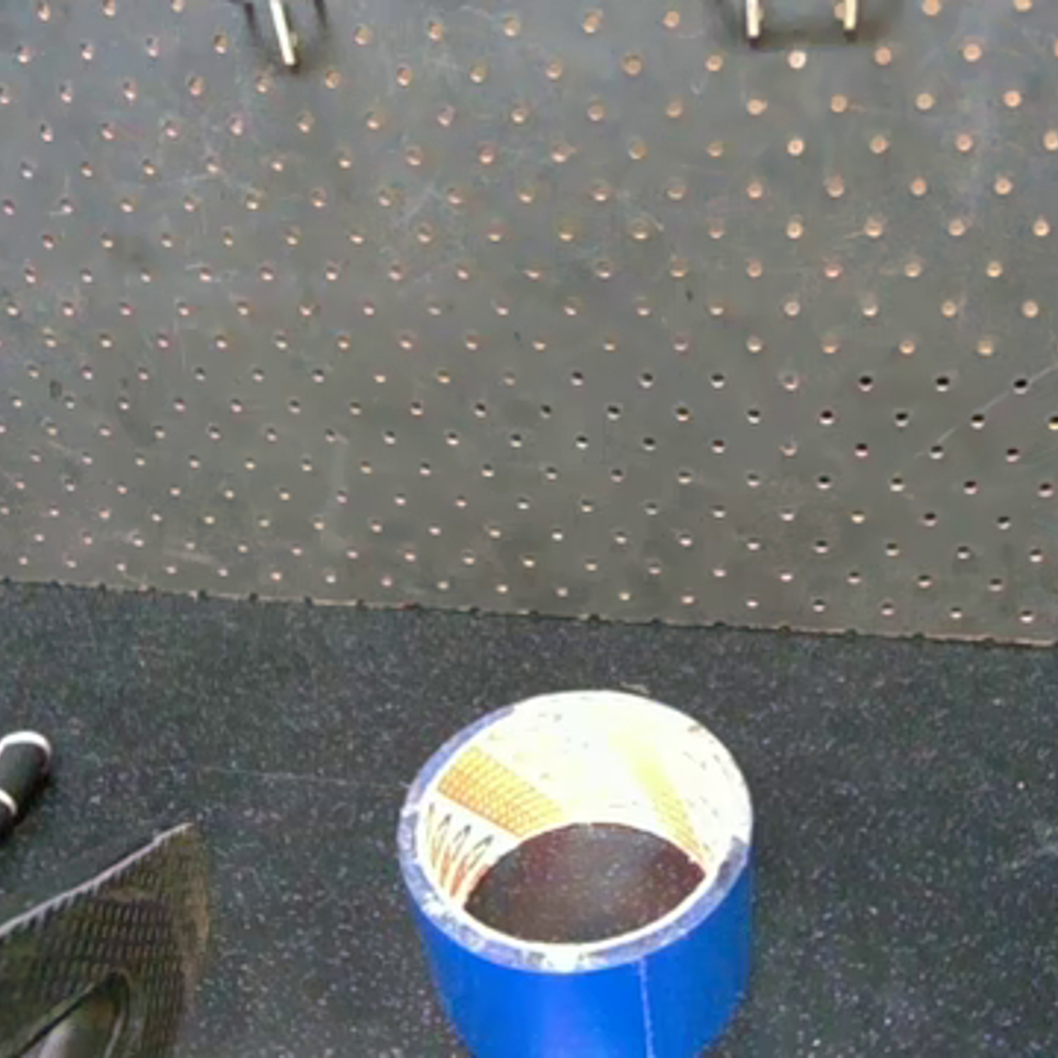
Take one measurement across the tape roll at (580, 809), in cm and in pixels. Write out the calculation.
True size ~ 8.5 cm
Opposite edges: (404, 874), (750, 874)
Size in the image = 750 - 404 = 346 px
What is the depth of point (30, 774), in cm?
32.8
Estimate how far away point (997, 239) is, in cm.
30.2
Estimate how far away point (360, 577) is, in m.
0.41
